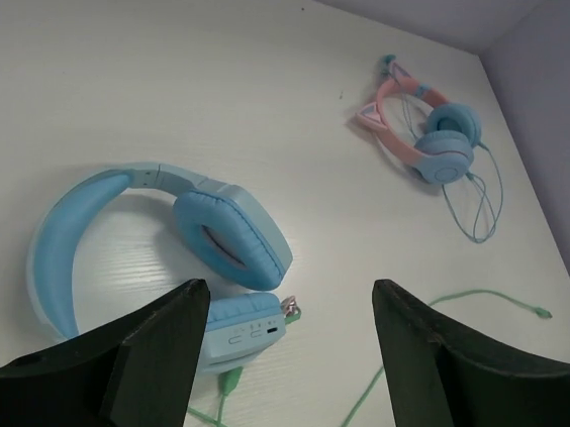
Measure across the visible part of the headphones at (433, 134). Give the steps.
True span ~ 17.4 cm
Opposite edges: (375, 97), (473, 160)
Span in pixels = sqrt((473 - 375)**2 + (160 - 97)**2) = 117 px
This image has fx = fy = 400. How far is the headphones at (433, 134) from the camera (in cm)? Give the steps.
Depth = focal length * true span / span in pixels = 400 * 17.4 / 117 = 59.5 cm
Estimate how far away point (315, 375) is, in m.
0.417
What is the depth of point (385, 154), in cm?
60.2
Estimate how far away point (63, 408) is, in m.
0.061
